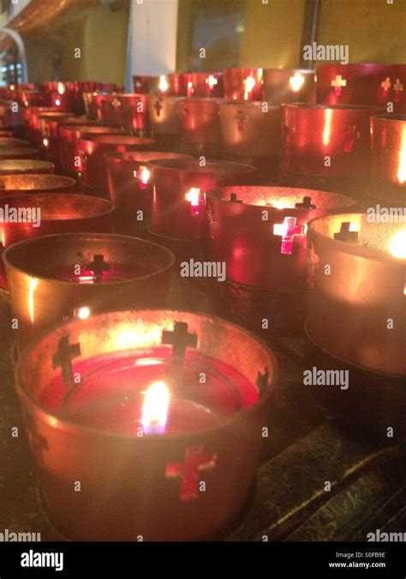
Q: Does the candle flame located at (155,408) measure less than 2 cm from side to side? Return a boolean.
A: True
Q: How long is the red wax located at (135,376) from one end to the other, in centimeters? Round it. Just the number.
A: 7
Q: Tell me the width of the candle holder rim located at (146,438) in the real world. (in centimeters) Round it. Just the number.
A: 6
